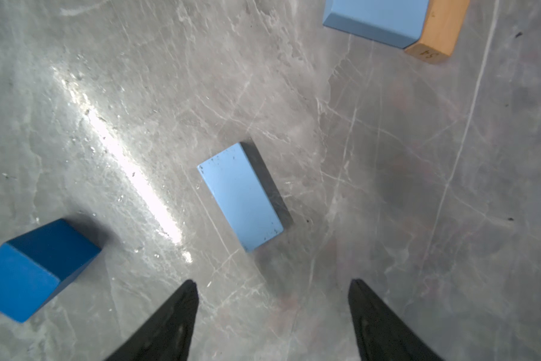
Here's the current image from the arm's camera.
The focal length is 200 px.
| TCP move to the light blue block at pixel [388, 21] (L/R, U/D, F/B) | 2.8 inches right, 4.4 inches up, 3.4 inches forward. |
